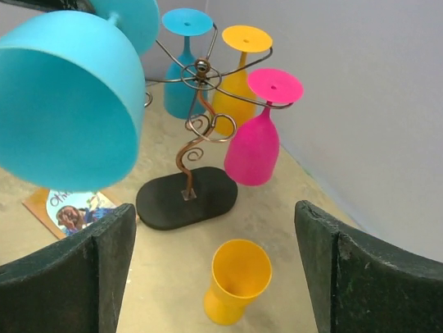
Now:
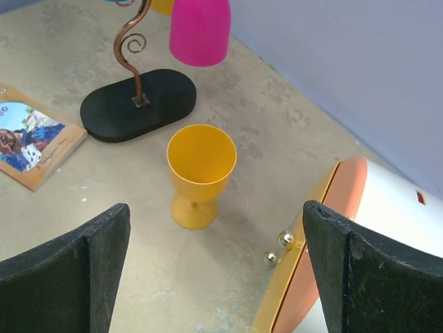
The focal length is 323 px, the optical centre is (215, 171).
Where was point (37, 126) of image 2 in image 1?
[98, 207]
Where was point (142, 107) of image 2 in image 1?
[189, 201]
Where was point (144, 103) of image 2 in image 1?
[191, 197]
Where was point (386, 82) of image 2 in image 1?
[412, 208]
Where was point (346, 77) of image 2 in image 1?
[375, 196]
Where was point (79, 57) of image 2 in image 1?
[140, 146]
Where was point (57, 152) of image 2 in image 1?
hidden
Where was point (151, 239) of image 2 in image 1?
[183, 329]
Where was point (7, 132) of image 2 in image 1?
[73, 209]
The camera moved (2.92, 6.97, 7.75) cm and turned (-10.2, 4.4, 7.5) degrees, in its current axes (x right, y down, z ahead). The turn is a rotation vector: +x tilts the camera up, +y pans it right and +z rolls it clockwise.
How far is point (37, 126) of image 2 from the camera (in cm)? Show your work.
Match in image 1: (98, 207)
Lens distortion: small
Corrected for the turn = (98, 207) rotated by (10.2, -4.4, -7.5) degrees = (72, 167)
Disparity in y = 167 - 126 = 41 px
Pixels from centre = 167 - 171 = -4 px
Depth = (focal length * move down - pixels from centre * move ahead) / disparity = (323 * 6.97 - (-4) * 7.75) / 41 = (2251.31 - (-31)) / 41 = 2282.31 / 41 = 55.7 cm
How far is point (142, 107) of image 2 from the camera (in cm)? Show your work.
Match in image 1: (189, 201)
Lens distortion: small
Corrected for the turn = (189, 201) rotated by (10.2, -4.4, -7.5) degrees = (164, 148)
Disparity in y = 148 - 107 = 41 px
Pixels from centre = 148 - 171 = -23 px
Depth = (focal length * move down - pixels from centre * move ahead) / disparity = (323 * 6.97 - (-23) * 7.75) / 41 = (2251.31 - (-178.25)) / 41 = 2429.56 / 41 = 59.3 cm
